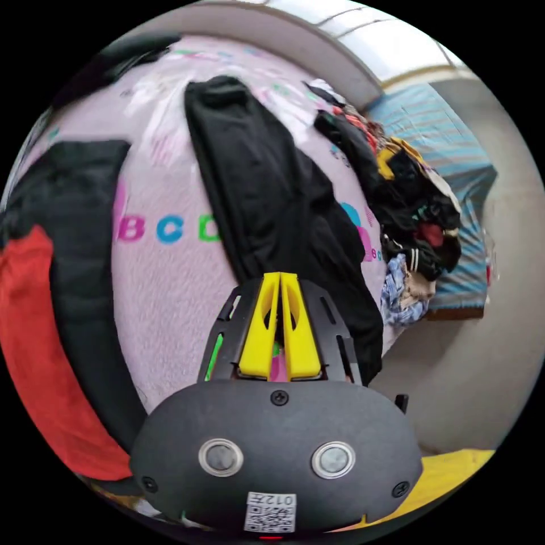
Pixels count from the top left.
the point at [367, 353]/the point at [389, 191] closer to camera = the point at [367, 353]
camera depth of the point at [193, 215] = 239 mm
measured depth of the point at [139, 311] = 191 mm
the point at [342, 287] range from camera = 402 mm
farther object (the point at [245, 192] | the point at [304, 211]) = the point at [304, 211]
